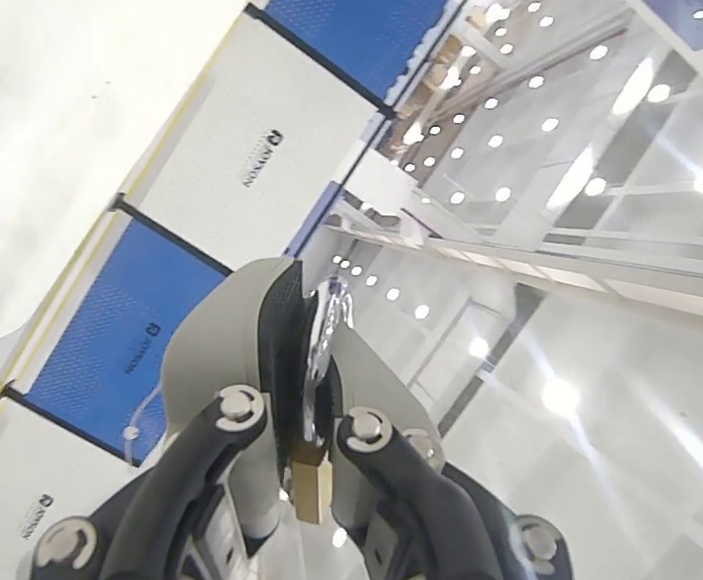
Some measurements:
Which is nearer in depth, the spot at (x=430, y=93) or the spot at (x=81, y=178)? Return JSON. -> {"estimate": "spot at (x=81, y=178)"}
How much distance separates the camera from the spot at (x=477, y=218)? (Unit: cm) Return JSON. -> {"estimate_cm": 920}
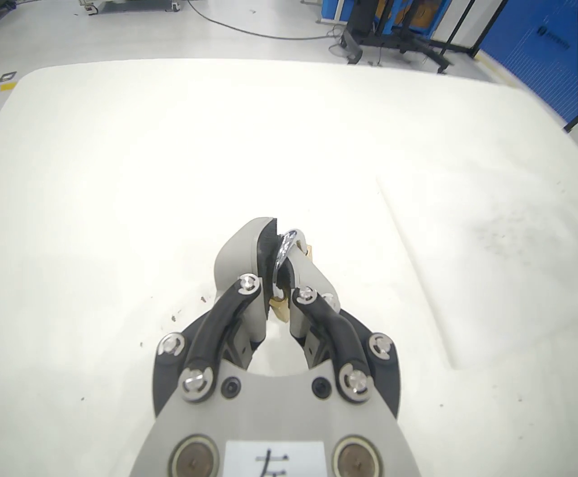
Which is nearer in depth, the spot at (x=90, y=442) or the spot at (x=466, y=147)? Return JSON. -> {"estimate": "spot at (x=90, y=442)"}
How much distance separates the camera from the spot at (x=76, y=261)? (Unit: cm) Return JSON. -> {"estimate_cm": 16}
